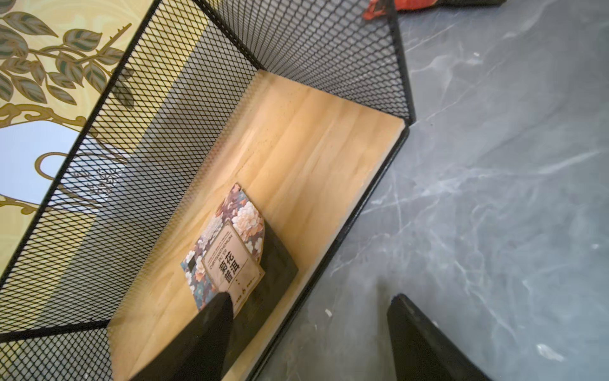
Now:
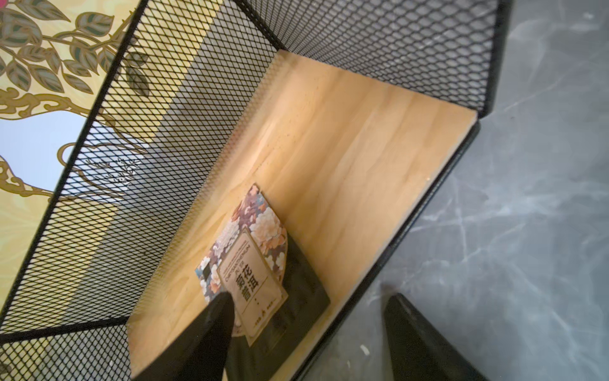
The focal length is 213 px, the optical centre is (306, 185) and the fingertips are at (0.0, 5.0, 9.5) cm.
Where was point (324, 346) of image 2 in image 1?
[296, 314]
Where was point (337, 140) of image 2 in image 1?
[305, 144]
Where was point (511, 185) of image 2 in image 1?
[430, 173]
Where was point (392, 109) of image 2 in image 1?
[346, 118]
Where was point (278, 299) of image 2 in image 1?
[256, 277]
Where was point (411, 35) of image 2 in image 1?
[357, 61]
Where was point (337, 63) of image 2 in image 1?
[307, 82]
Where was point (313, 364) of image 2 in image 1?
[286, 332]
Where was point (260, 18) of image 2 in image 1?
[242, 43]
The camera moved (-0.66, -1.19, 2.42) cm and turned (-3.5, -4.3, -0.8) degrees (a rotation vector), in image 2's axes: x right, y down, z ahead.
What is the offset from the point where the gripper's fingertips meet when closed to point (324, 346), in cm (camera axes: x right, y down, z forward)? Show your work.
In image 1: (296, 314)
Lens distortion: small
Without the rotation = (296, 314) rotated by (3.5, 4.3, 0.8) degrees = (310, 297)
Disparity in y = 297 − 346 = -49 px
Pixels from centre = 297 − 185 = 112 px
Depth = (focal length × move down − pixels from centre × move ahead) / disparity = (213 × (-1.19) − 112 × 2.42) / (-49) = (-253.47 − 271.04) / (-49) = -524.51 / (-49) = 10.7 cm
Right of the camera ≈ 0.9 cm
Down from the camera ≈ 7.6 cm
Offset = (right, down, depth) − fingertips = (0.9, 7.6, 10.7) − (0.0, 5.0, 9.5) = (0.9, 2.6, 1.2) cm
Would closing now pinch that exact spot? no
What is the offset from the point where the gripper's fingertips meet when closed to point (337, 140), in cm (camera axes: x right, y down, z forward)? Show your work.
In image 1: (305, 144)
Lens distortion: small
Without the rotation = (305, 144) rotated by (3.5, 4.3, 0.8) degrees = (322, 130)
Disparity in x = 322 − 337 = -15 px
Pixels from centre = 322 − 306 = 16 px
Depth = (focal length × move right − pixels from centre × move ahead) / disparity = (213 × (-0.66) − 16 × 2.42) / (-15) = (-140.58 − 38.72) / (-15) = -179.3 / (-15) = 12.0 cm
Right of the camera ≈ 1.7 cm
Down from the camera ≈ -2.3 cm
Offset = (right, down, depth) − fingertips = (1.7, -2.3, 12.0) − (0.0, 5.0, 9.5) = (1.7, -7.3, 2.5) cm
Would closing now pinch that exact spot? no
